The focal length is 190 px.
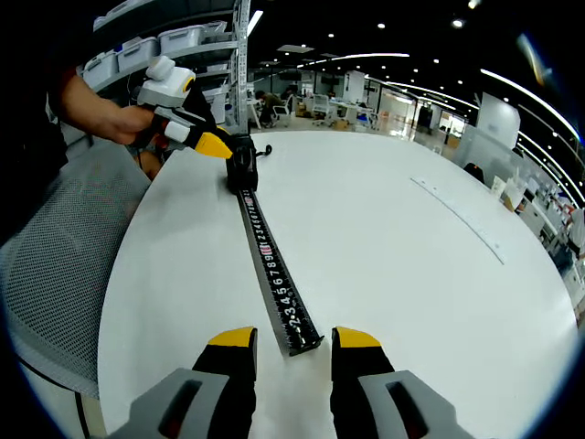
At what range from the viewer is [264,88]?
4.19 m

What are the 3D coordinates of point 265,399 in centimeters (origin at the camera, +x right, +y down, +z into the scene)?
(-2.0, 11.2, 9.4)

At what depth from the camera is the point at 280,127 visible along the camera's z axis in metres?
3.36

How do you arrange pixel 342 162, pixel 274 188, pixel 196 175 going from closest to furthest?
pixel 274 188 < pixel 196 175 < pixel 342 162

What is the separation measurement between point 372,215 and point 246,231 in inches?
6.76

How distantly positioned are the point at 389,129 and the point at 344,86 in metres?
1.83

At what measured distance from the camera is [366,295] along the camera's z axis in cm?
16.2

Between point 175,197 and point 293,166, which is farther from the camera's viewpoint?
point 293,166

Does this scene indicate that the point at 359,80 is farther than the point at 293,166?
Yes

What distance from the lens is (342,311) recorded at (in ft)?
0.49

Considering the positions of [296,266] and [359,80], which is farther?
[359,80]

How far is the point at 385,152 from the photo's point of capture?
0.53 m

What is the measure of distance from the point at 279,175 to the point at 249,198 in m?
0.10

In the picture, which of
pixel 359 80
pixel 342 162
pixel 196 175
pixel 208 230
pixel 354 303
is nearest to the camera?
pixel 354 303

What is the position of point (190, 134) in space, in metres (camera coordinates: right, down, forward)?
(-0.127, -0.120, 0.190)

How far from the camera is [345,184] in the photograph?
1.057 ft

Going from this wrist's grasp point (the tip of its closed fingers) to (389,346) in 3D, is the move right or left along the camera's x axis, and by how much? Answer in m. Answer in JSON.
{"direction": "right", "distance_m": 0.073}

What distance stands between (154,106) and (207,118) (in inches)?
4.08

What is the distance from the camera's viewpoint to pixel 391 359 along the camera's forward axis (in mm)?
115

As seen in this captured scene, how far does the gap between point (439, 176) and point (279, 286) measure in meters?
0.58

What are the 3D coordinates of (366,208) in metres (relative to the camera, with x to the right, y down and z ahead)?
(0.106, -0.036, 0.269)

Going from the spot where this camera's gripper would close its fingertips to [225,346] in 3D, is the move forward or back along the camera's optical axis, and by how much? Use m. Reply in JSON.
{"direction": "back", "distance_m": 0.045}

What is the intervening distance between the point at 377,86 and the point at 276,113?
3.44 meters

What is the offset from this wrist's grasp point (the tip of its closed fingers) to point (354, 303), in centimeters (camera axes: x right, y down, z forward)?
(4.8, -0.1, 3.1)

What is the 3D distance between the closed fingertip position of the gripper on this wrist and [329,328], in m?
0.03

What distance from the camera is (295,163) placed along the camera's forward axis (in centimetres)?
38.0

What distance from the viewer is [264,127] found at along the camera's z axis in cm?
330.2
